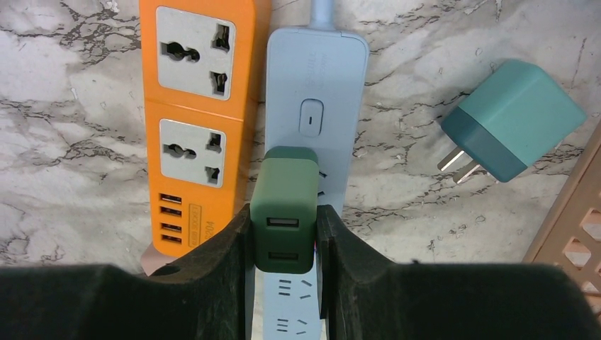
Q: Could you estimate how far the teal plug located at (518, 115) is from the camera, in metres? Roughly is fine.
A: 0.14 m
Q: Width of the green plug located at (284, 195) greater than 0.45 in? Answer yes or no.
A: yes
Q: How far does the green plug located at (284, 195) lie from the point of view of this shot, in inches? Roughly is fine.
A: 5 in
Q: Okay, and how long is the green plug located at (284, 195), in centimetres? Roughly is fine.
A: 6 cm
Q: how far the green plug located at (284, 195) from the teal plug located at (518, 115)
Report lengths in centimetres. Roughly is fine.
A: 11 cm
